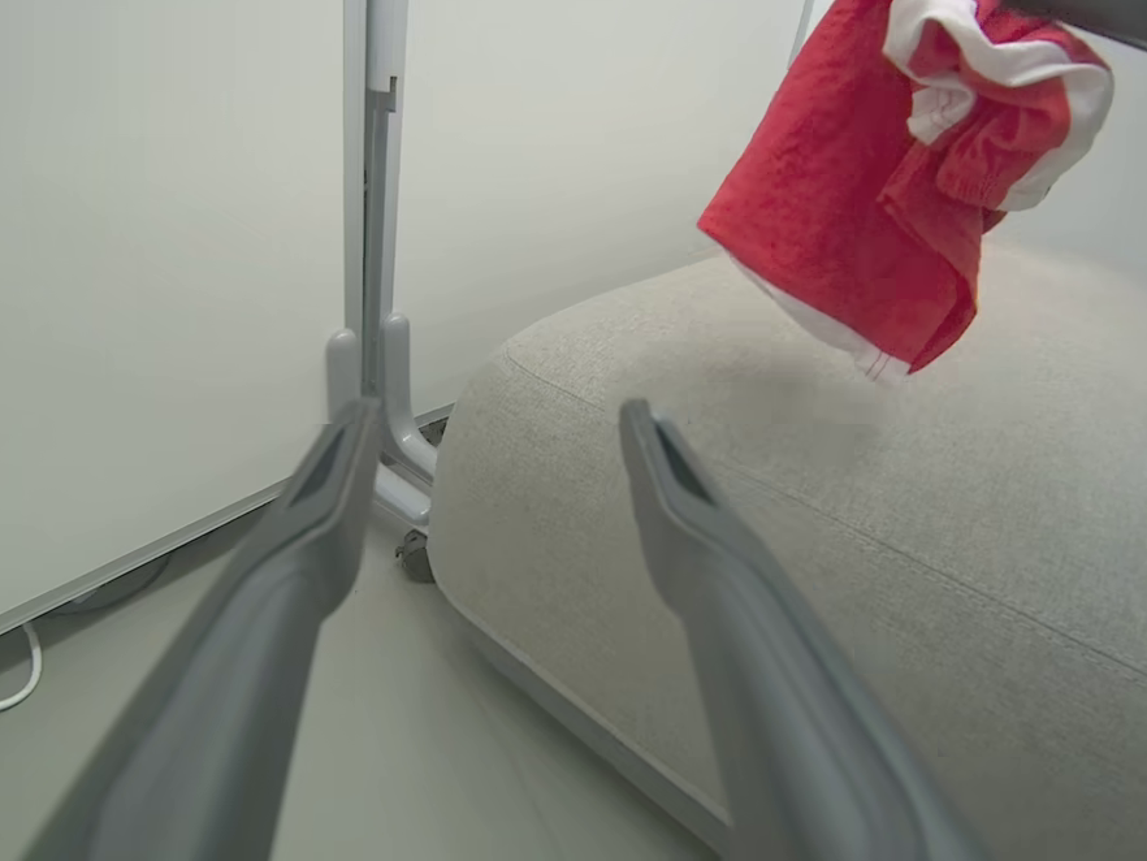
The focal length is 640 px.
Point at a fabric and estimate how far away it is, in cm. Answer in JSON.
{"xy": [940, 104], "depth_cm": 27.4}
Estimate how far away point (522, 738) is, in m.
0.556
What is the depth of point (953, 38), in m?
0.255
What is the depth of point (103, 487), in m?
0.545
